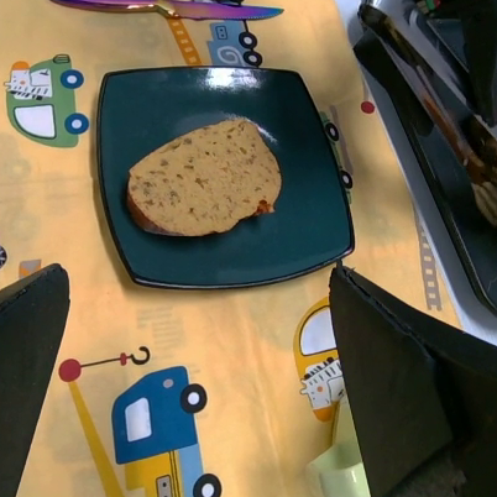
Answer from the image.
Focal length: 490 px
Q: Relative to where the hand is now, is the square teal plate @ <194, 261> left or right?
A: left
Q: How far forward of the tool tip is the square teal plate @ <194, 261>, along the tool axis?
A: 0.107 metres
